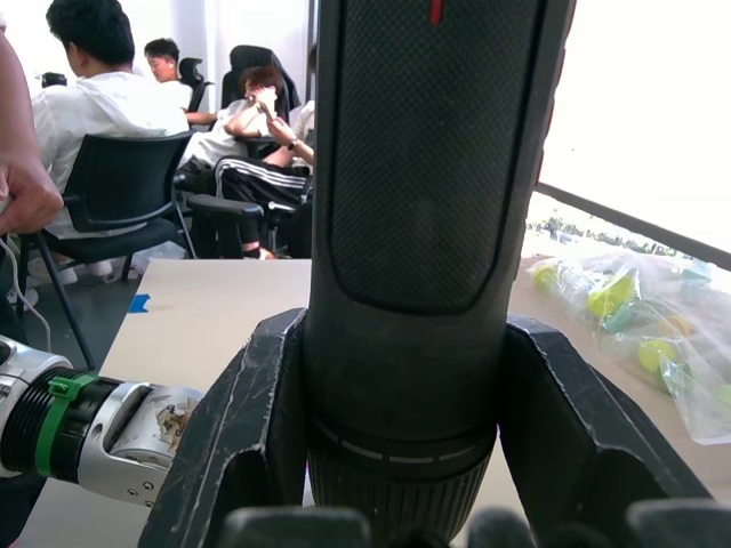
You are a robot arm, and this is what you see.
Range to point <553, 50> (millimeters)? ~56 millimeters
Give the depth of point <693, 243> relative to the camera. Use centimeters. ~79.2 centimeters
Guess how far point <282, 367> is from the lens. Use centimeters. ~7.1 centimeters
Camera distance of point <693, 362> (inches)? ~17.2 inches
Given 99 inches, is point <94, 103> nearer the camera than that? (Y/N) Y
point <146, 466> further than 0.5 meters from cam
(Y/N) N
